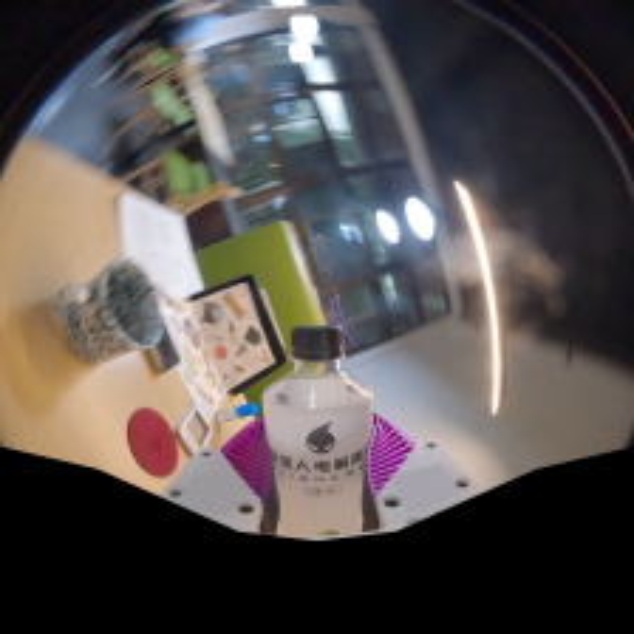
How much farther than the patterned mug near (114, 307) is the spot at pixel (137, 171) from the camera?
88.0 cm.
How far into the scene is the spot at pixel (502, 284), counting from the camera?
206.6 cm.
How far is it from the patterned mug near (114, 307) over to the green box near (270, 278)?
89.5 cm.
